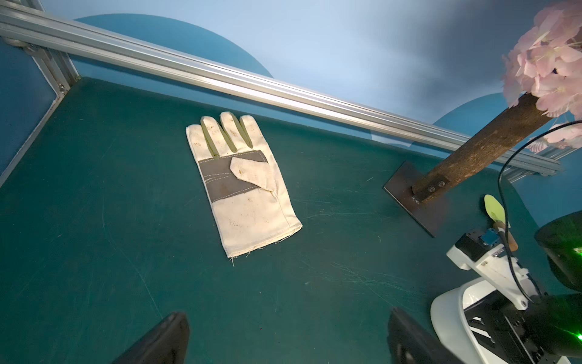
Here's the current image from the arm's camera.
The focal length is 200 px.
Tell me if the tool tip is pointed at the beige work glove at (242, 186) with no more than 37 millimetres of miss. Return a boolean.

False

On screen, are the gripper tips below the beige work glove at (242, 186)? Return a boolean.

True

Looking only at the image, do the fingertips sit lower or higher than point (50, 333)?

Higher

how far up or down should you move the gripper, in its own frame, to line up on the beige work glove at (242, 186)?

Down by 51 millimetres

